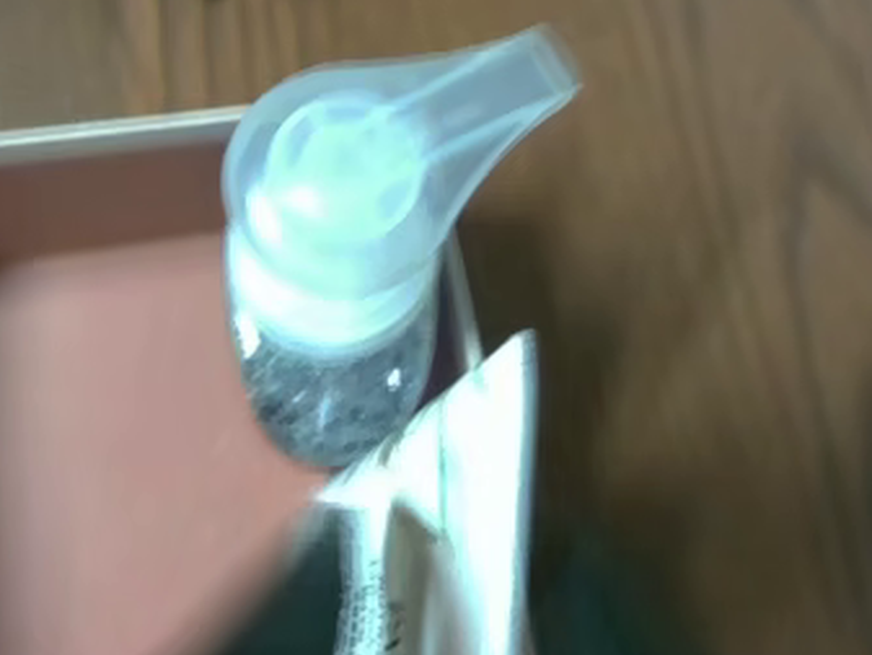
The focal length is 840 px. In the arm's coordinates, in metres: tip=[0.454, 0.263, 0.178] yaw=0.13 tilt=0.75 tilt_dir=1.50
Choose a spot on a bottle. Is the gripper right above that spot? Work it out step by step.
Bottle: at (371, 143)
Spot straight below the gripper: (438, 574)
Gap right in the image ≈ -0.007 m
Gap up in the image ≈ 0.059 m
Image right, in the arm's axes = (cos(yaw), sin(yaw)) = (cos(0.13), sin(0.13)) = (0.992, 0.130)
Image up, in the arm's axes = (-sin(yaw), cos(yaw)) = (-0.130, 0.992)
Move = gap right · image right + gap up · image up = -0.007 · (0.992, 0.130) + 0.059 · (-0.130, 0.992) = (-0.015, 0.058) m
Target = tip + move = (0.454, 0.263) + (-0.015, 0.058) = (0.439, 0.321) m
Distance to move = √((-0.015)² + 0.058²) = 0.060 m
Lined up (within 0.02 m)? 0.060 ≥ 0.02, so no
